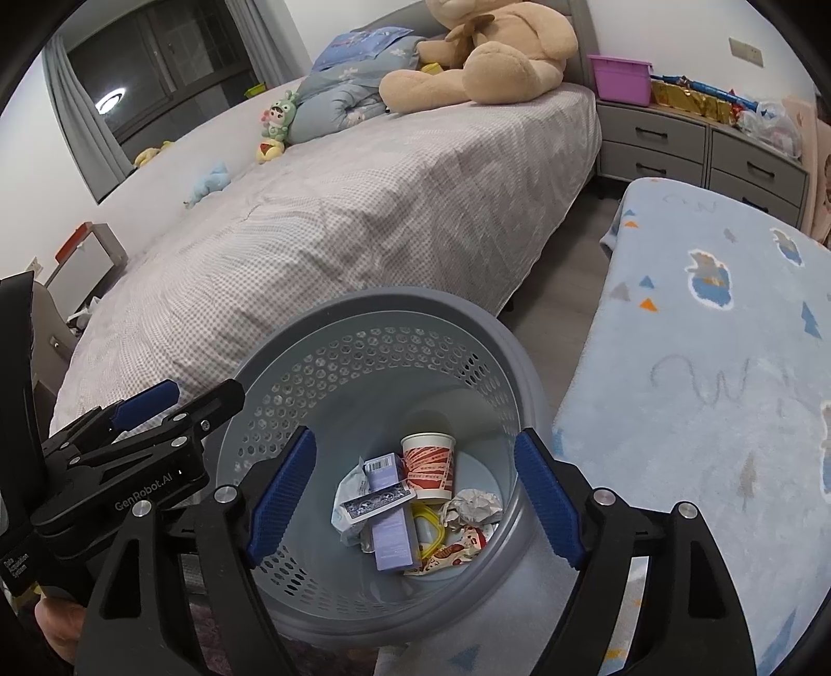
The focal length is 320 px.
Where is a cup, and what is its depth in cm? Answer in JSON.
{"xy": [428, 451], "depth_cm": 37.3}
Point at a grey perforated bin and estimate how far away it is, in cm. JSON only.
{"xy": [376, 367], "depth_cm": 32.3}
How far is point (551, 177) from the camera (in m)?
0.666
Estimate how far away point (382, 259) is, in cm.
40.7
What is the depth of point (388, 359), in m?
0.315
